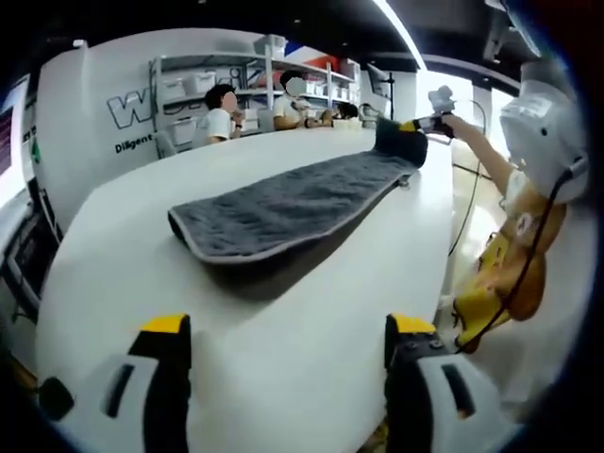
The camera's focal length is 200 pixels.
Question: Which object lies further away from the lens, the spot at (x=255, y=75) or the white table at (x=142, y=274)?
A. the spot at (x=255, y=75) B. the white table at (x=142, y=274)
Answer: A

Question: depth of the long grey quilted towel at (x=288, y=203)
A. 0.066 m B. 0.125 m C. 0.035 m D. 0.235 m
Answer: D

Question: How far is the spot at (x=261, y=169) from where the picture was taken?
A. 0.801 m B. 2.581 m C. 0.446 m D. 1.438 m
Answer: C

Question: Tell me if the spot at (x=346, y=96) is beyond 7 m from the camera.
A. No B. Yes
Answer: A

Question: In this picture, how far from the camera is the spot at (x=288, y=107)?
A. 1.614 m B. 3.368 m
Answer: A

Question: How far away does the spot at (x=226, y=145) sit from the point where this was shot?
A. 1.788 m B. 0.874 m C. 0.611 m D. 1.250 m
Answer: B

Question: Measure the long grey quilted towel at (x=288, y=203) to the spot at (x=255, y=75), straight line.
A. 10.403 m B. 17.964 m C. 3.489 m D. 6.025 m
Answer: C

